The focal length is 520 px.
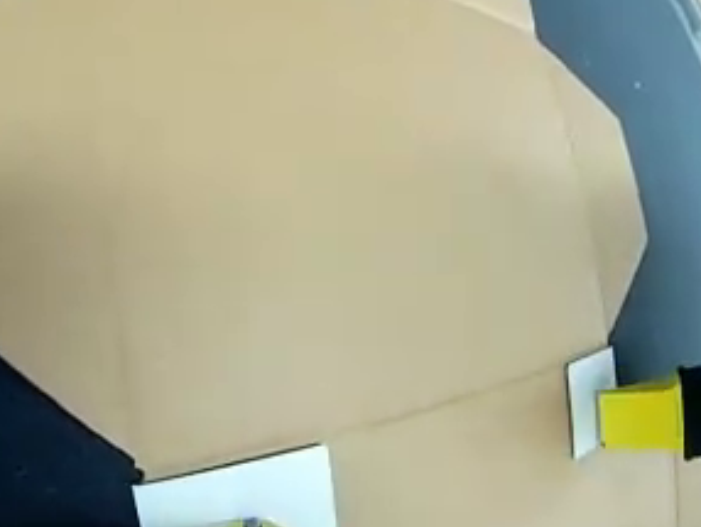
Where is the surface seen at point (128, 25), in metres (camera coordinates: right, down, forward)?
(-0.049, -0.059, 0.106)

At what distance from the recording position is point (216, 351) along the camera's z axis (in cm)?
10.1

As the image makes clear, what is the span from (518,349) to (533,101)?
0.10 meters

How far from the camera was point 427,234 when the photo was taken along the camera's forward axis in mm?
141

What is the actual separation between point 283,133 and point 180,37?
35 mm

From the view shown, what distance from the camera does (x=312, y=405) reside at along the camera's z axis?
111 mm

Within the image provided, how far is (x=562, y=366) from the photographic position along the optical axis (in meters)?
0.17

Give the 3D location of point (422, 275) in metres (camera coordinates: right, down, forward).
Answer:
(0.019, 0.003, 0.137)

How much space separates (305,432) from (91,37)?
0.10 metres

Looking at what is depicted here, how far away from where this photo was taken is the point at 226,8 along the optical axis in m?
0.12

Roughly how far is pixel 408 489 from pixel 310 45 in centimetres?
12.0

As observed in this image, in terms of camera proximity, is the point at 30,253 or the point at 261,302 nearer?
the point at 30,253

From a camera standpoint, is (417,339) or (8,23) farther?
(417,339)

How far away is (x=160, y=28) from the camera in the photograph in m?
0.11

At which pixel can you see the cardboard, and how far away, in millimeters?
[253, 177], 115 millimeters

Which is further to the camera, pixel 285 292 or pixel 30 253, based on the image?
pixel 285 292

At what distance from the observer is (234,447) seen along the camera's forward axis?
0.324ft

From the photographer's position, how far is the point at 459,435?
134mm
